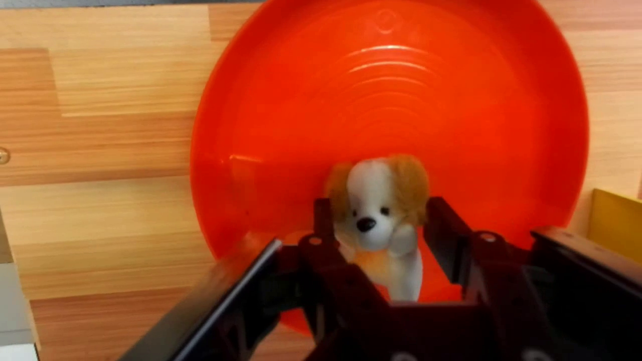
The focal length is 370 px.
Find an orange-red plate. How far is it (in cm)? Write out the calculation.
Location: (391, 121)
Edges: (193, 131), (587, 116)
Apparent span = sqrt((587 - 193)^2 + (131 - 116)^2) = 394 px
True span: about 18.0 cm
Depth = focal length * true span / apparent span = 370 * 18.0 / 394 = 16.9 cm
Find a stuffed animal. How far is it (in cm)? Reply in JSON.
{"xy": [372, 200], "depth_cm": 16.5}
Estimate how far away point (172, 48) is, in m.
0.167
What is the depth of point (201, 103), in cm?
15.7
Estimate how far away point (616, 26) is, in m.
0.179
